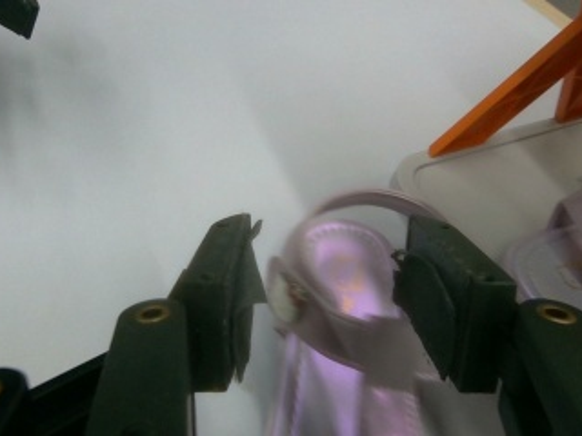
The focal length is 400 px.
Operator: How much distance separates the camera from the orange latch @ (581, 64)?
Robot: Approx. 8.3 in.
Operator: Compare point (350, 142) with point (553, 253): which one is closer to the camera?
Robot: Point (553, 253).
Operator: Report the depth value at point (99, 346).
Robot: Approx. 6.3 in.
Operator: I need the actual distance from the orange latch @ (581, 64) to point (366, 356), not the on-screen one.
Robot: Approx. 8.1 in.
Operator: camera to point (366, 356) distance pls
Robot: Approx. 4.6 in.
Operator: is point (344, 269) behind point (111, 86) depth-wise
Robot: No.
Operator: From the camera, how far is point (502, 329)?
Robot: Approx. 2.8 in.
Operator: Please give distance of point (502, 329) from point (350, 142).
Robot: Approx. 7.2 in.
